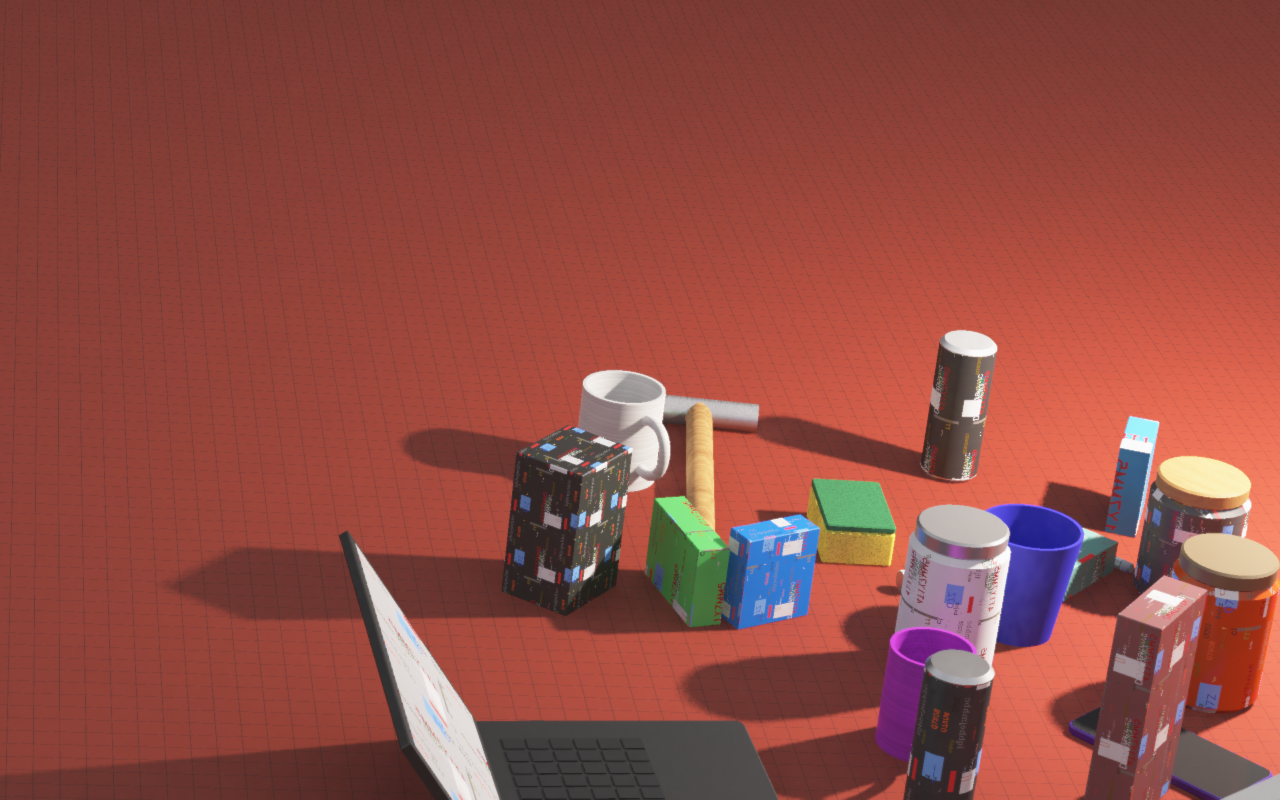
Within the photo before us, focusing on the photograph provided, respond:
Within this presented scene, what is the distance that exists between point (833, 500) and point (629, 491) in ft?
0.62

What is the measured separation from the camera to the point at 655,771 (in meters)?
2.88

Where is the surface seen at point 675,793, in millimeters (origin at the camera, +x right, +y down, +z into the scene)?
(27, 300, 2854)

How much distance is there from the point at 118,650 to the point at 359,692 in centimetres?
19.7

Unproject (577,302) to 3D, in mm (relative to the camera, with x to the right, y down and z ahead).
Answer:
(-63, -98, 3766)

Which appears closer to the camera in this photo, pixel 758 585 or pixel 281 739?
pixel 281 739

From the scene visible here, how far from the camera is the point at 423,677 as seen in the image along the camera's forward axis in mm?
2777

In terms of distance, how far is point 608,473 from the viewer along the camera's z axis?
3116mm

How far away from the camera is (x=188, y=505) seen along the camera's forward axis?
127.68 inches

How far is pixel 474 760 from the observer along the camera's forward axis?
2.79 m

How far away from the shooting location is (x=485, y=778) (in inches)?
109.92

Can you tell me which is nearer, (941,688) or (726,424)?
(941,688)

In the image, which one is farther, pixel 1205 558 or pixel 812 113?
pixel 812 113

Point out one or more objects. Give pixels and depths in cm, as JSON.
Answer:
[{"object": "sponge", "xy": [851, 522], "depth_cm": 327.1}, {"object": "box", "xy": [769, 571], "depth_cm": 313.6}]

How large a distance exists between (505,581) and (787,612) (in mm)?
240

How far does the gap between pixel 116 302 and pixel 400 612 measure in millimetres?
883

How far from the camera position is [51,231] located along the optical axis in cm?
378.2

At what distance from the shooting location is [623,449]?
3.13 m
